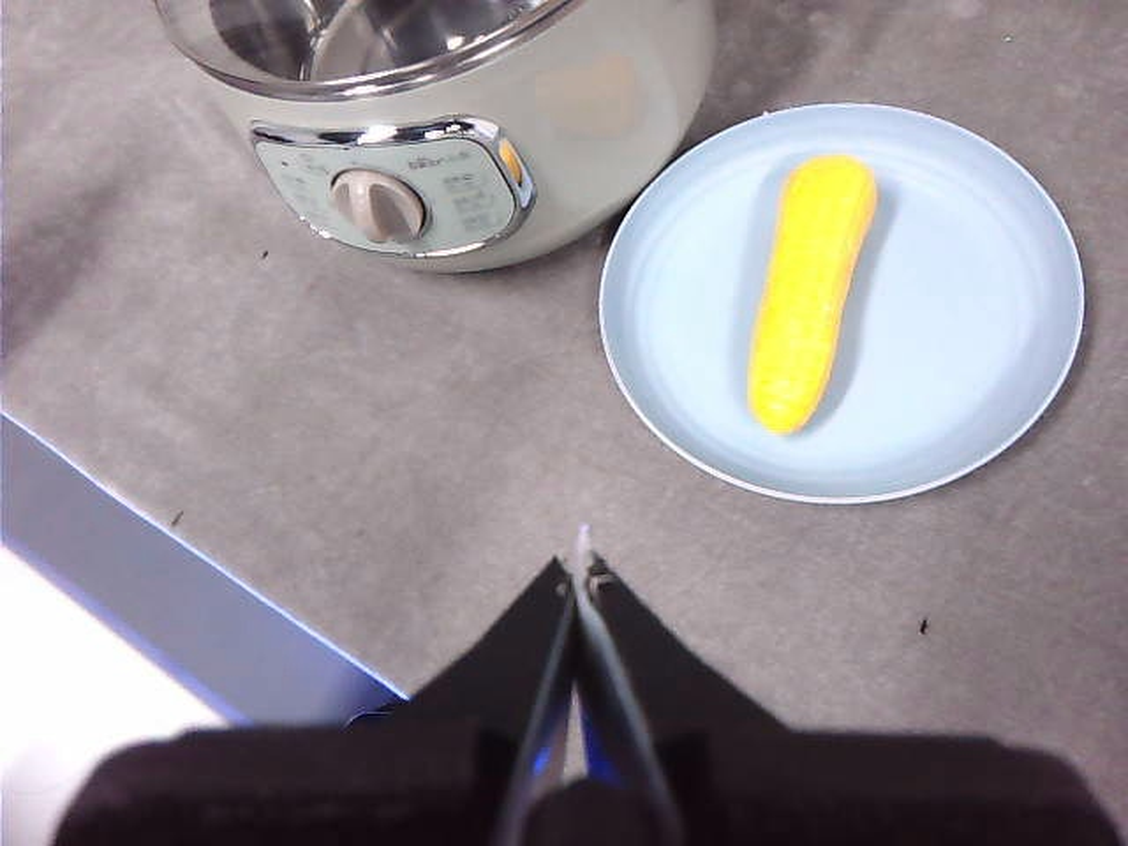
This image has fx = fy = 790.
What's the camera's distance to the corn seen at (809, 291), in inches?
Approximately 13.1 in.

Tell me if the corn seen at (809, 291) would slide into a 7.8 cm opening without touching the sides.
yes

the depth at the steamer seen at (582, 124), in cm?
I'd say 33.8 cm.

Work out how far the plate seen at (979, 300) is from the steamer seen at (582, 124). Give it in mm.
Looks like 190 mm.

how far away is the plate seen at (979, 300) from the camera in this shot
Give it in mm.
Estimated at 353 mm.

